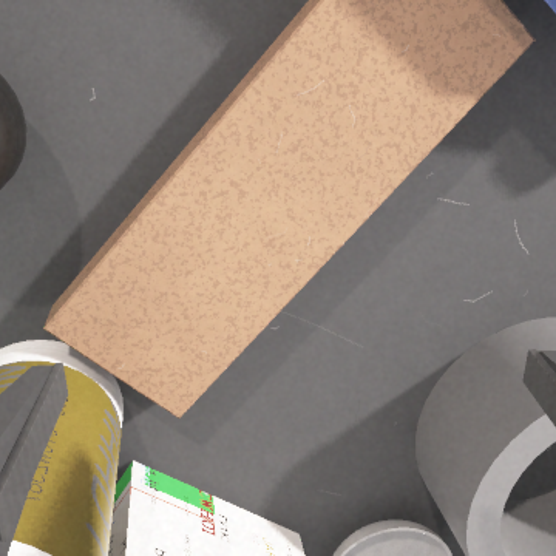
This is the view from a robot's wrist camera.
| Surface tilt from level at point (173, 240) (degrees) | 0 |
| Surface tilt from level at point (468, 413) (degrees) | 90 |
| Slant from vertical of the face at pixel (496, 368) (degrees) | 0 |
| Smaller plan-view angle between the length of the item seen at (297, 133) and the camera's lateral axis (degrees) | 47 |
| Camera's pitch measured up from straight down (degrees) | 24 |
